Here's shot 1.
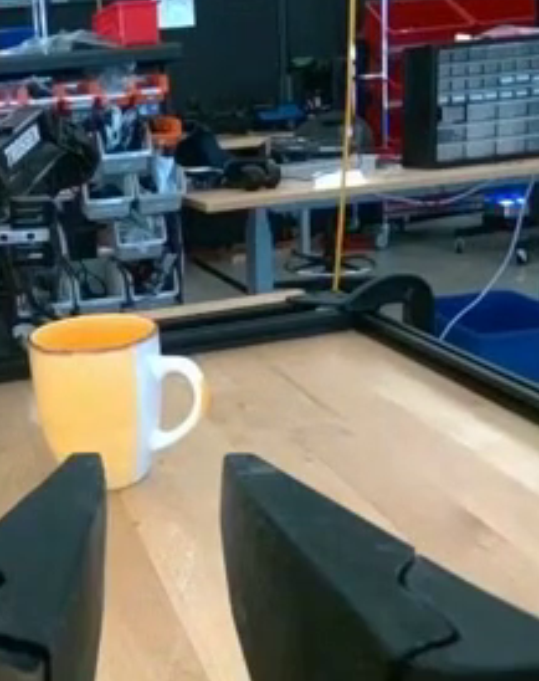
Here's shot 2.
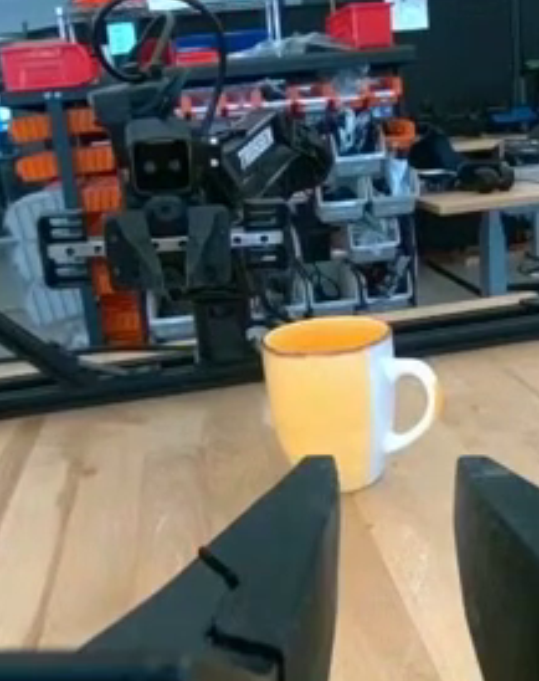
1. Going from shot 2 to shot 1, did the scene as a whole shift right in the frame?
no
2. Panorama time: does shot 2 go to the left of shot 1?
yes
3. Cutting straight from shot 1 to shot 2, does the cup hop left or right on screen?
right
